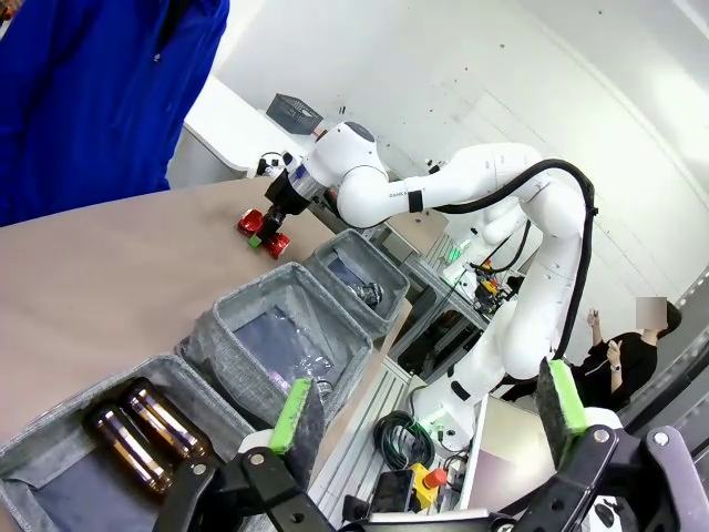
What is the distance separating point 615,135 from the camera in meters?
2.515

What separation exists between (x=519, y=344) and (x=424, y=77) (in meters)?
2.673

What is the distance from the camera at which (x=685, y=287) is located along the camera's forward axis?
102.48 inches

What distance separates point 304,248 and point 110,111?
576 mm

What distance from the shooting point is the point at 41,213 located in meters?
0.548

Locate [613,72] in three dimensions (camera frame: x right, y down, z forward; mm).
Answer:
(1991, -1534, 2367)

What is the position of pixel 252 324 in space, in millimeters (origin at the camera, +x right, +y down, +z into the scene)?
(-175, 89, 670)

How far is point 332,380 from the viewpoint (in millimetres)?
690

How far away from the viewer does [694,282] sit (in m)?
2.558

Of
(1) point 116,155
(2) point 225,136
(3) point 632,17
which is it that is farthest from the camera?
(3) point 632,17

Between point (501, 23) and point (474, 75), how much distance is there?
1.650ft

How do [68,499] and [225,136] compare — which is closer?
[68,499]

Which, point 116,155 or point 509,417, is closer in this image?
point 116,155

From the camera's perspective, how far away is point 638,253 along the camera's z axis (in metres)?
2.699

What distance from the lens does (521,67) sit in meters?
2.614

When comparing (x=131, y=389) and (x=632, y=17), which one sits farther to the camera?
(x=632, y=17)

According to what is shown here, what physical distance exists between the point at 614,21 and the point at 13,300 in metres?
3.687

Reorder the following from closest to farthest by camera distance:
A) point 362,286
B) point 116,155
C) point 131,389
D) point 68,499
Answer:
point 68,499
point 131,389
point 116,155
point 362,286

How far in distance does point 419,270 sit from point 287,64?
1494 millimetres

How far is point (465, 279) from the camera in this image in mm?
2341

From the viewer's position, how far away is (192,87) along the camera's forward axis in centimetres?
71.3

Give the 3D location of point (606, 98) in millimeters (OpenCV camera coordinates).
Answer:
(1930, -1331, 2450)

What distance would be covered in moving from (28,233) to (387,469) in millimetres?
835
